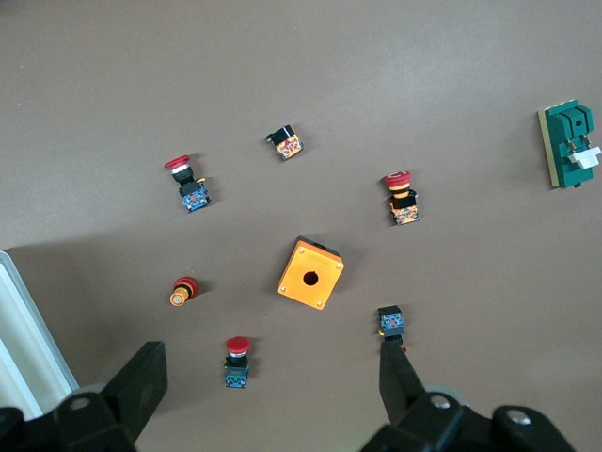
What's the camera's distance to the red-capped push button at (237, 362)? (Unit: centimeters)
59.6 cm
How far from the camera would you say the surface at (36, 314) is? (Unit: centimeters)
58.9 cm
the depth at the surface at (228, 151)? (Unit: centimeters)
54.5 cm
